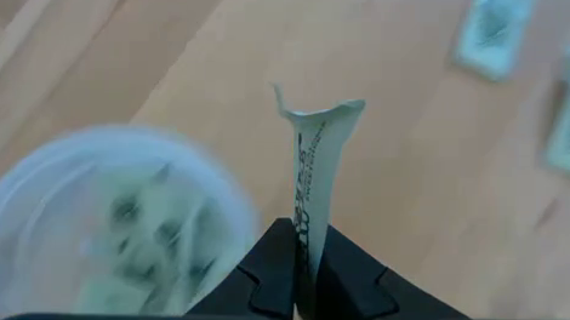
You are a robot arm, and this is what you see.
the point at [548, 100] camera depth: 10.4 inches
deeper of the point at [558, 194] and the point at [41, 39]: The point at [558, 194]
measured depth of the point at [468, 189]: 9.8 inches
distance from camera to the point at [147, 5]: 9.1 inches
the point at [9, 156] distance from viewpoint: 8.2 inches
